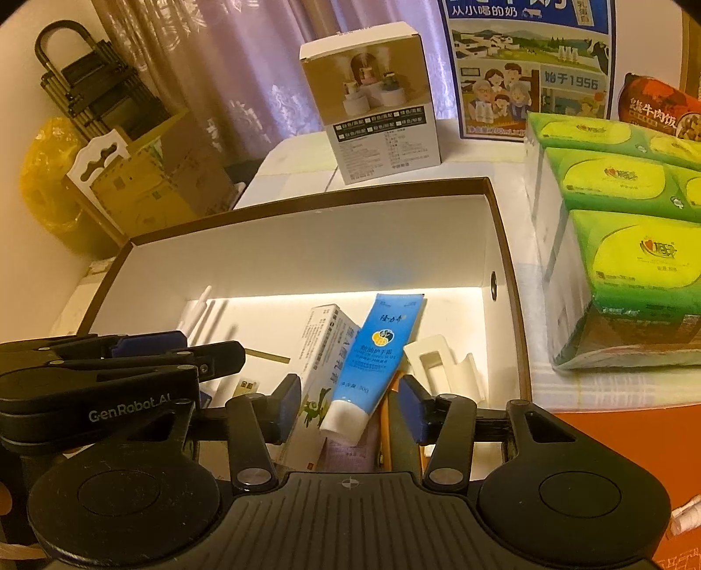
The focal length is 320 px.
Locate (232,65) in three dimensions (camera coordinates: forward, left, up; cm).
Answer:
(111.7, 53.0, 106.4)

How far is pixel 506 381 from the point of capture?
15.9cm

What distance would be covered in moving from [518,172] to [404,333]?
0.27 meters

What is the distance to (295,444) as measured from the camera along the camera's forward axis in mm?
204

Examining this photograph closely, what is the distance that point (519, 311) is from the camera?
13.7 centimetres

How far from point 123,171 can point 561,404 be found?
1195mm

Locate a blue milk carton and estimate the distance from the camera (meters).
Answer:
[530, 70], 0.288 meters

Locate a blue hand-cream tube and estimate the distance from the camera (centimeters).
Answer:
(377,355), 24.7 centimeters

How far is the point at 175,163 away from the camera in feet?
2.79

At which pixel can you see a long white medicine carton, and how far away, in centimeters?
[324, 351], 24.0 centimeters

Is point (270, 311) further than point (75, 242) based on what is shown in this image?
No

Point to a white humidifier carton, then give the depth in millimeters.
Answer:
(377, 105), 326 millimeters

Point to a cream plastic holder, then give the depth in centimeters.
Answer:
(443, 366), 22.4 centimeters

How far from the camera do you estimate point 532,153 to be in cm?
27.0

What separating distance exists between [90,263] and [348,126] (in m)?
1.50

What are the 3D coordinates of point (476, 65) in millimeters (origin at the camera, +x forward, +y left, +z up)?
(315, -161, 303)

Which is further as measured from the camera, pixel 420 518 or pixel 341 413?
pixel 341 413

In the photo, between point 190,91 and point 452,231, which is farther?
point 190,91

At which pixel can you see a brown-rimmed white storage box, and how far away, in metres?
(333, 195), 0.219 metres

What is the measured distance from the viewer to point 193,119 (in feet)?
2.94

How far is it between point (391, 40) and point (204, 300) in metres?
0.35

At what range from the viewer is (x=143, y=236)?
0.28 meters

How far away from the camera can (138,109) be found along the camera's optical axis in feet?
3.99
